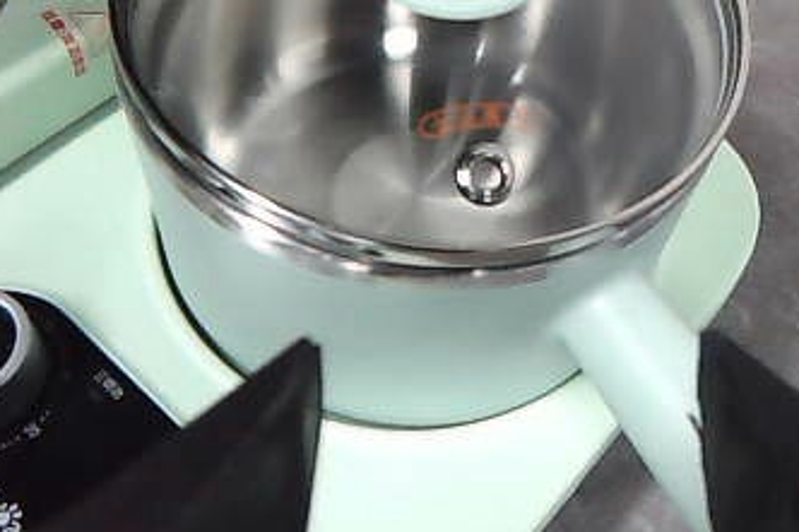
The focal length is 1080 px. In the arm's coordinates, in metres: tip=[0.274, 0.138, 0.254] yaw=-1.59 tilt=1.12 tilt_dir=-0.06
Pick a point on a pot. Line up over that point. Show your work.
Pot: pixel (417, 181)
Spot straight below the gripper: below the picture
Offset right in the picture ≈ -0.015 m
Offset up in the picture ≈ 0.155 m
Picture right, in the arm's axes = (cos(yaw), sin(yaw)) = (cos(-1.59), sin(-1.59)) = (-0.019, -1.000)
Picture up, in the arm's axes = (-sin(yaw), cos(yaw)) = (1.000, -0.019)
Move = offset right · picture right + offset up · picture up = -0.015 · (-0.019, -1.000) + 0.155 · (1.000, -0.019) = (0.155, 0.012) m
Target = tip + move = (0.274, 0.138) + (0.155, 0.012) = (0.429, 0.150) m
Length of the move = √(0.155² + 0.012²) = 0.155 m
Lined up to begin with (within 0.02 m)? 0.155 ≥ 0.02, so no
